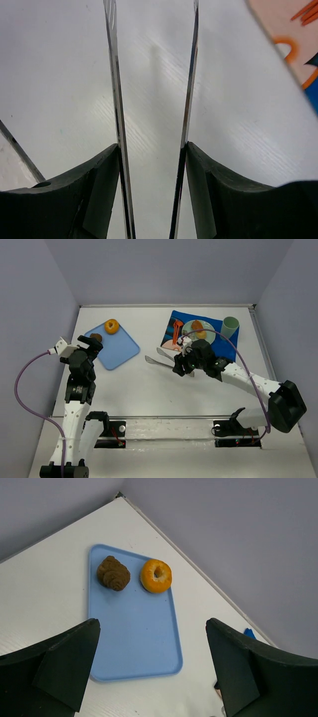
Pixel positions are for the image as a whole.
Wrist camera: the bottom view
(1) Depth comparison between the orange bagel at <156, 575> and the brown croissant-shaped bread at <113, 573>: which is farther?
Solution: The orange bagel is the more distant one.
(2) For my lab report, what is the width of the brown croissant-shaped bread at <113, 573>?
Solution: Around 7.0 centimetres, I'd say.
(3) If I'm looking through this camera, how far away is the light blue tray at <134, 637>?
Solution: Roughly 42.5 centimetres from the viewpoint.
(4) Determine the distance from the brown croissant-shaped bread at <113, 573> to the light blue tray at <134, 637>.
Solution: Estimated: 14.4 centimetres.
